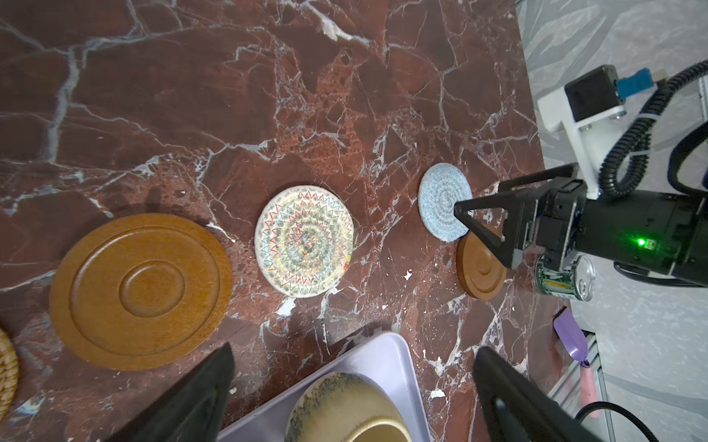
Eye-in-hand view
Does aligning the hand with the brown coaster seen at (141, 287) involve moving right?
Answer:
no
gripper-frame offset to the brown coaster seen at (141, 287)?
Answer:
16.1 centimeters to the left, 4.1 centimeters down and 8.5 centimeters forward
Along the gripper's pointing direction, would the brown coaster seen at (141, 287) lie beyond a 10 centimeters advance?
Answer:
no
